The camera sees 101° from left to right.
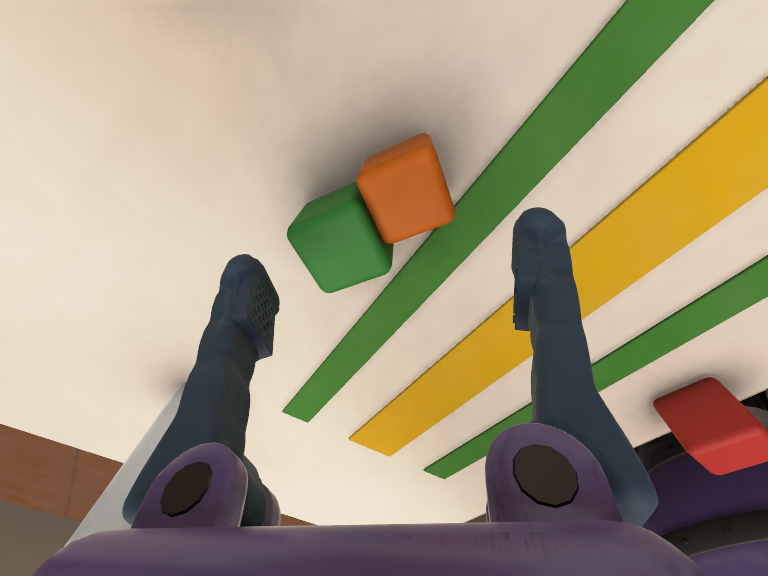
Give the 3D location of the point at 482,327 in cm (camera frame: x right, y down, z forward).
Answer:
(7.5, 3.0, 24.3)

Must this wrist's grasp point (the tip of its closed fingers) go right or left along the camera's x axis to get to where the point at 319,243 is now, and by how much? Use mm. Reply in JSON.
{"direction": "left", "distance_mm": 34}

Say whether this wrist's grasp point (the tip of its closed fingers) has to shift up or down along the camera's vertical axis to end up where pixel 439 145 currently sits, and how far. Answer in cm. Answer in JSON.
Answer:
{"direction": "up", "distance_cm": 6.7}

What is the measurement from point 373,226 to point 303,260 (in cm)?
4.2

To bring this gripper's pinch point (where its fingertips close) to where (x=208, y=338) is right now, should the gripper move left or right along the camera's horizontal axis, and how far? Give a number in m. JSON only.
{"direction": "left", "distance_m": 0.056}

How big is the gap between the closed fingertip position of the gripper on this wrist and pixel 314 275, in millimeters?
56

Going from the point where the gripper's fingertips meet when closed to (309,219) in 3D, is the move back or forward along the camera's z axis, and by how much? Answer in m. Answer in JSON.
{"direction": "forward", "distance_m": 0.025}

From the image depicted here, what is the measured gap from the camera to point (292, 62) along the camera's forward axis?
0.518ft

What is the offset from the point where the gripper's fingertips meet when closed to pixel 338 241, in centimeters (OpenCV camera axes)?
(-2.4, -1.2, 2.7)

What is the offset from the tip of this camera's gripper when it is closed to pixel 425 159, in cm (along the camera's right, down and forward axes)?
(1.8, -4.6, 0.7)

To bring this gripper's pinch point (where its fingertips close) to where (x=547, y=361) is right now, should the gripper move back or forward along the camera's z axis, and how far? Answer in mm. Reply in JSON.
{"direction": "back", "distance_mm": 65}

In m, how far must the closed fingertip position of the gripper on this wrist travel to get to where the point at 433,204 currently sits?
0.041

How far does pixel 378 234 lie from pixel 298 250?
0.043 metres

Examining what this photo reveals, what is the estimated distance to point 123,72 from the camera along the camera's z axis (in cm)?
16.5

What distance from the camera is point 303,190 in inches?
7.64

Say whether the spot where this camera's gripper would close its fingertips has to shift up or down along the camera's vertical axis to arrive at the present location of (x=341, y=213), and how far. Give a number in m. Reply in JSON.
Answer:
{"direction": "up", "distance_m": 0.025}

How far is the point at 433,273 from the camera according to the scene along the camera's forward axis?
218 millimetres

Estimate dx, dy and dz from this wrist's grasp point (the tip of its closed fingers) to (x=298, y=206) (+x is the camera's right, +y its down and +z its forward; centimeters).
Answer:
(-5.4, -4.0, 6.5)

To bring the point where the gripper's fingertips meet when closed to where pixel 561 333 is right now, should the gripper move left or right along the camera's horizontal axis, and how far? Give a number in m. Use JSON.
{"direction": "right", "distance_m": 0.041}

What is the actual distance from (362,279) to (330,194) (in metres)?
0.053
